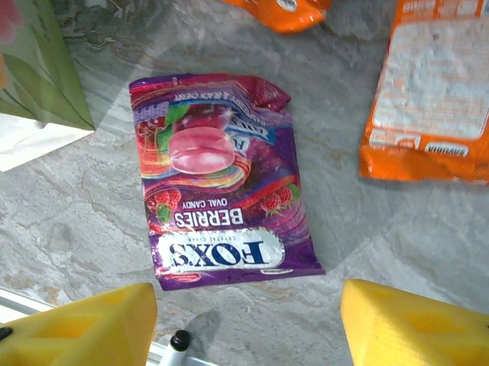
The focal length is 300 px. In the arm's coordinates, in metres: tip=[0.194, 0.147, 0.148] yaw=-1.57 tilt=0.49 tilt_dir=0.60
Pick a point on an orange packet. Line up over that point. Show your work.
Orange packet: pixel (284, 15)
Where the gripper would land: (293, 230)
Error right in the image: about -0.006 m
Error up in the image: about 0.141 m
Image right, in the arm's axes = (cos(yaw), sin(yaw)) = (cos(-1.57), sin(-1.57)) = (0.001, -1.000)
Image up, in the arm's axes = (-sin(yaw), cos(yaw)) = (1.000, 0.001)
Move = error right * image right + error up * image up = -0.006 * (0.001, -1.000) + 0.141 * (1.000, 0.001) = (0.141, 0.006) m
Goal = tip + move = (0.194, 0.147) + (0.141, 0.006) = (0.335, 0.153) m
Length of the move = sqrt(0.141^2 + 0.006^2) = 0.141 m
Already lined up (within 0.02 m)? 0.141 >= 0.02, so no
